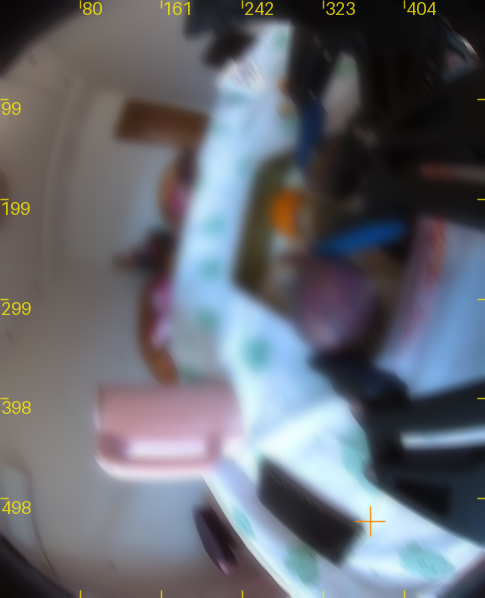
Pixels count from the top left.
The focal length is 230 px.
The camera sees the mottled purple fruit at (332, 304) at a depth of 0.09 m.
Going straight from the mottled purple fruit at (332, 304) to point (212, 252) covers 0.37 m.
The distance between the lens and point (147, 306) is 3.07 m.
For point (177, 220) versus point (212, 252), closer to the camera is point (212, 252).
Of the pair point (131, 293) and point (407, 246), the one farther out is point (131, 293).
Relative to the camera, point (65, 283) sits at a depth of 3.08 m.
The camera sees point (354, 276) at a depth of 0.09 m.
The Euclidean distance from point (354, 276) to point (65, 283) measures 4.63 m.
